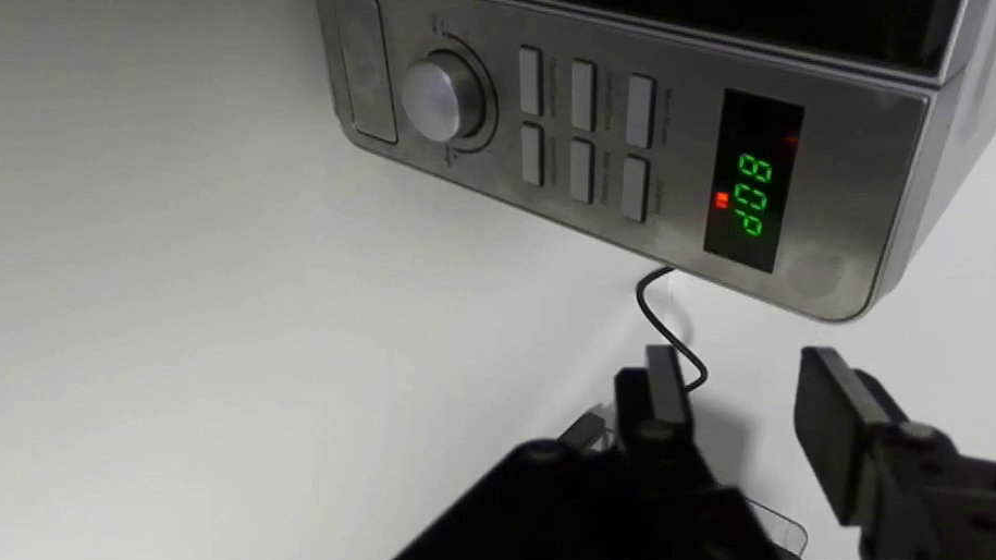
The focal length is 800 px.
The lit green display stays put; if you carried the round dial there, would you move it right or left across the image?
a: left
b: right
b
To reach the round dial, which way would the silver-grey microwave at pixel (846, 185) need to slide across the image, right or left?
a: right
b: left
b
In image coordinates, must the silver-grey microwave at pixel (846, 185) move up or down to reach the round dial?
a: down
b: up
b
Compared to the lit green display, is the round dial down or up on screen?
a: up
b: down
a
